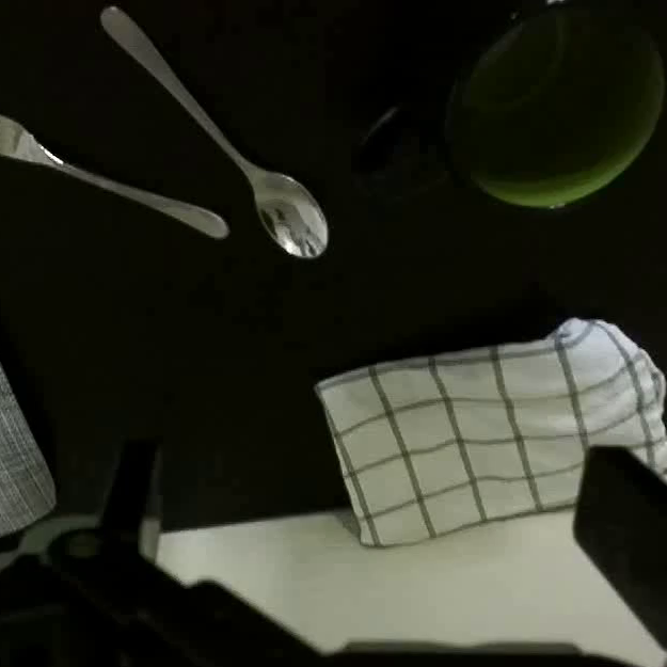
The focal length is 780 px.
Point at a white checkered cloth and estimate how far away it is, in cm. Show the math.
Location: (467, 428)
Edges: (341, 467), (665, 392)
Apparent size = √((665 − 341)² + (467 − 392)²) = 333 px
Real size ≈ 21.2 cm
Depth = focal length × real size ÷ apparent size = 780 × 21.2 ÷ 333 = 49.7 cm
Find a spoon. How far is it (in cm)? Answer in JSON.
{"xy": [287, 209], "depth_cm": 45.0}
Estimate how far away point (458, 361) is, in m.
0.50
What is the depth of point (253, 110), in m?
0.43
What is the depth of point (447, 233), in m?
0.47
